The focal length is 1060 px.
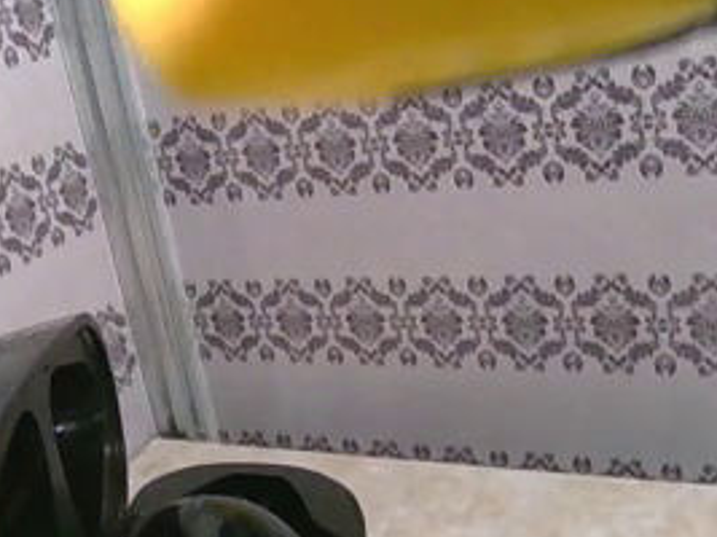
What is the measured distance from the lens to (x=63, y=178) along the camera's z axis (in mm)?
773

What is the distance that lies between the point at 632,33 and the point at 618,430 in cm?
64.7

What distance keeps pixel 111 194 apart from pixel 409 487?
12.69 inches

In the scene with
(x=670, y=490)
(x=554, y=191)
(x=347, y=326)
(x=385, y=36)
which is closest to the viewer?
(x=385, y=36)

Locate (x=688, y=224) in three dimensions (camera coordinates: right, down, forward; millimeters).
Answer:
(197, -26, 668)

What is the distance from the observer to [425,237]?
74.4cm

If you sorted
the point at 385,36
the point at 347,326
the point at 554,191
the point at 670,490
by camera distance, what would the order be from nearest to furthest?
the point at 385,36 < the point at 670,490 < the point at 554,191 < the point at 347,326

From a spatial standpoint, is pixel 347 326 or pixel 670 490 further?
pixel 347 326

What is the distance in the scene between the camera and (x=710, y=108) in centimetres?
64.0

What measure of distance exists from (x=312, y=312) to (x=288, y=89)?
0.70 m

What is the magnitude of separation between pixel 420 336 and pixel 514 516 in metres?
0.17

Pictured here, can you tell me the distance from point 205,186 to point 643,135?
0.32 meters

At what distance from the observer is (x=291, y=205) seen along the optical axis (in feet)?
2.56

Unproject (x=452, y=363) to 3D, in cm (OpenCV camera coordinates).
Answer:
(6.5, 6.9, 77.0)

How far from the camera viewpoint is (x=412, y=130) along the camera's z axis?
72.0cm

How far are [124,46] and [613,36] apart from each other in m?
0.71

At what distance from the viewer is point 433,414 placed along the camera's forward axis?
79.1cm

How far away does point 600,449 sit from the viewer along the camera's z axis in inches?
29.29

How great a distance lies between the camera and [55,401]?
8.1 centimetres

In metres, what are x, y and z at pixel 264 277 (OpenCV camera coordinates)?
(-0.073, 0.007, 0.811)

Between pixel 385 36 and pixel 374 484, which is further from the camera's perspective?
pixel 374 484

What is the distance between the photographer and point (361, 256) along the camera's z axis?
2.526 ft
